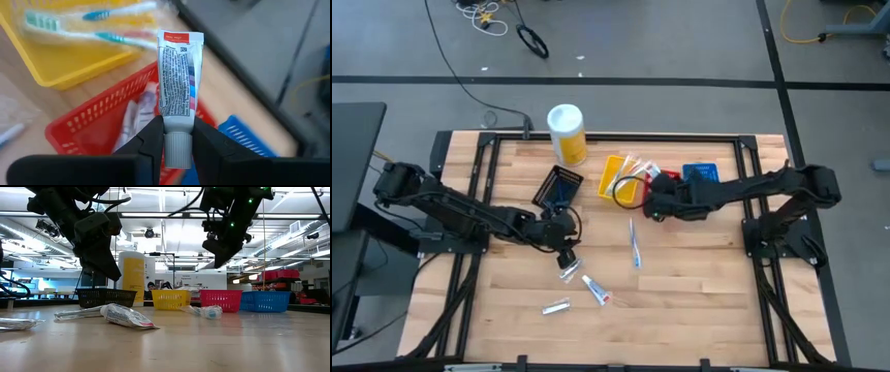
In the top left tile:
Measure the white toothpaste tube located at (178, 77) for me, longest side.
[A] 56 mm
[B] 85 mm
[B]
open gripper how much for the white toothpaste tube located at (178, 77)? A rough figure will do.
23 mm
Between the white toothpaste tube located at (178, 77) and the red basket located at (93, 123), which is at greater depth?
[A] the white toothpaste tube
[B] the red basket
[B]
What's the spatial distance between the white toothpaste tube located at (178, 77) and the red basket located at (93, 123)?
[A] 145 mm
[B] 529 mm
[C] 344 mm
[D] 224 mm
[A]
